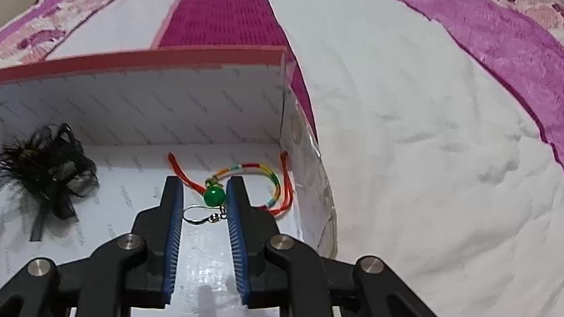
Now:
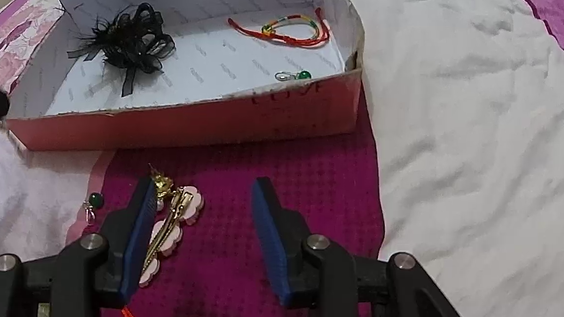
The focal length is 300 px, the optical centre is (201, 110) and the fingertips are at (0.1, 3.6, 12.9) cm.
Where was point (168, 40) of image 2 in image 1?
[92, 172]
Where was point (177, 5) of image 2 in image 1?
[109, 124]
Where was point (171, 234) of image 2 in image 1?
out of view
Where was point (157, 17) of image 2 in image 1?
[77, 147]
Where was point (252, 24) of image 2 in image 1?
[197, 165]
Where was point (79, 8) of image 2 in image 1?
[4, 104]
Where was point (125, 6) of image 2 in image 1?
[49, 118]
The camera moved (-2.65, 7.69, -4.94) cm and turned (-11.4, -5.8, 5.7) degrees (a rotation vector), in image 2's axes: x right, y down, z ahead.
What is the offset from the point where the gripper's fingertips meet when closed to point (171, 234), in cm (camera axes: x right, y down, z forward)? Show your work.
Same point in image 1: out of view, so can't triangulate
Depth ≈ 15.4 cm
Right of the camera ≈ -1.7 cm
Down from the camera ≈ 6.8 cm
Offset = (right, down, depth) − fingertips = (-1.7, 6.8, 15.4) − (0.1, 3.6, 12.9) = (-1.8, 3.2, 2.5) cm
Would closing now pinch that exact spot? no
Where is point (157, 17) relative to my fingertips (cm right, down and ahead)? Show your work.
Same point in image 1: (77, 147)
Lens distortion: too large to triangulate
Depth ≈ 26.4 cm
Right of the camera ≈ -4.1 cm
Down from the camera ≈ -8.5 cm
Offset = (right, down, depth) − fingertips = (-4.1, -8.5, 26.4) − (0.1, 3.6, 12.9) = (-4.2, -12.1, 13.5) cm
Would closing now pinch that exact spot? no
